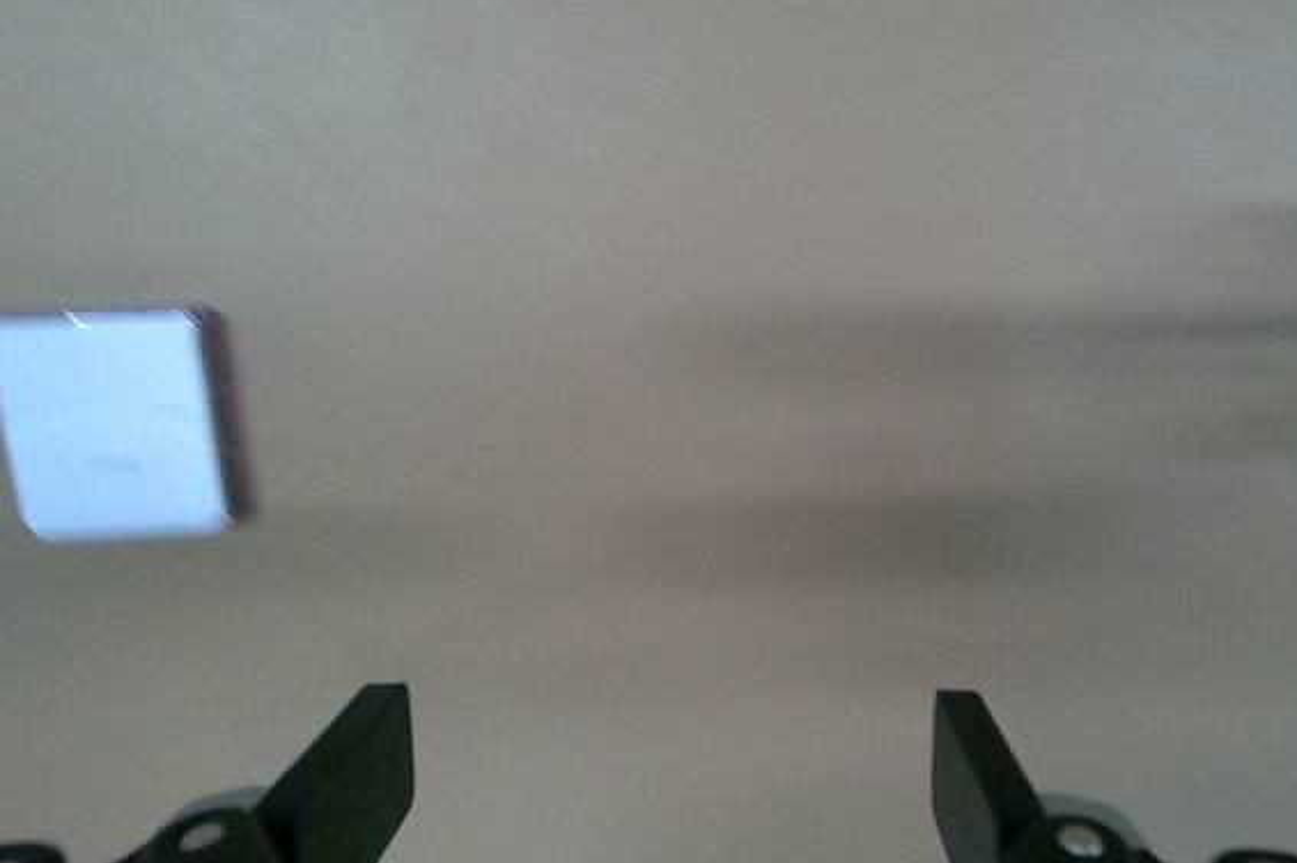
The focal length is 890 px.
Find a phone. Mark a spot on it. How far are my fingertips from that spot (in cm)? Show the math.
Where the fingertips would meet: pixel (681, 712), depth: about 16.4 cm
Phone: pixel (122, 421), depth: about 33.4 cm
Ahead = object depth - fingertip depth = 33.4 - 16.4 = 17.0 cm
Right of the fingertips: about -22.3 cm
Down from the fingertips: about -4.8 cm
Distance = sqrt(ahead^2 + right^2 + down^2) = sqrt(17.0^2 + (-22.3)^2 + (-4.8)^2) = 28.4 cm
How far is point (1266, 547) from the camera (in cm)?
37.4
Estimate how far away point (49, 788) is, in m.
0.379
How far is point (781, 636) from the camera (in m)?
0.375
